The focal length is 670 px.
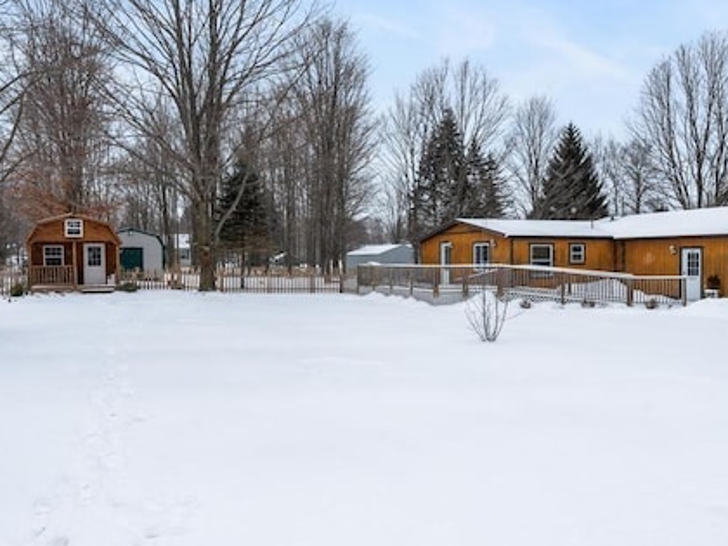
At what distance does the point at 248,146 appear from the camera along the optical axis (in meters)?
26.8

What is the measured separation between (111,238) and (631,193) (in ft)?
115

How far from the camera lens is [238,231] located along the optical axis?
38.4 m

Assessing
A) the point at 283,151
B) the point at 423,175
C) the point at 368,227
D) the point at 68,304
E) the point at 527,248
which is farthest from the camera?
the point at 368,227

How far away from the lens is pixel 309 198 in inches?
1717

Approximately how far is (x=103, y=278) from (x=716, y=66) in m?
31.8

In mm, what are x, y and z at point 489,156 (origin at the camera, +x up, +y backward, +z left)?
(7317, -41817, -7923)

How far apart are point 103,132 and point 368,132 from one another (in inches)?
622

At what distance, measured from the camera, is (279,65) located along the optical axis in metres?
26.0

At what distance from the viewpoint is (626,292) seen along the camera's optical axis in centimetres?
1892

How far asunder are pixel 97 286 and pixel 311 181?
1645 centimetres

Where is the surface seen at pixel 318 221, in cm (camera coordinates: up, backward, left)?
(309, -4008, 270)

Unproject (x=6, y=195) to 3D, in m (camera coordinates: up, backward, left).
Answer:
(3.74, -33.25, 17.08)

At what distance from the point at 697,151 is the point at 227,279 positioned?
84.0 feet

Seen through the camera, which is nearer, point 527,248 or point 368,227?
point 527,248

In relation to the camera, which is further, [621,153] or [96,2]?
[621,153]

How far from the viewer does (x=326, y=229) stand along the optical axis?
38.7 meters

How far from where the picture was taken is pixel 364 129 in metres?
37.0

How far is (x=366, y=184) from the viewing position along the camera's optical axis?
40.5 meters

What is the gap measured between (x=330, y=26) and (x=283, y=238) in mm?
19840

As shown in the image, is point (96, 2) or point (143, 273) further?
point (143, 273)

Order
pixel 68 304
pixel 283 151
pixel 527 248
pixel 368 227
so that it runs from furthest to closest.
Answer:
pixel 368 227, pixel 283 151, pixel 527 248, pixel 68 304

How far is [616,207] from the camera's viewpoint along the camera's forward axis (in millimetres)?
47594
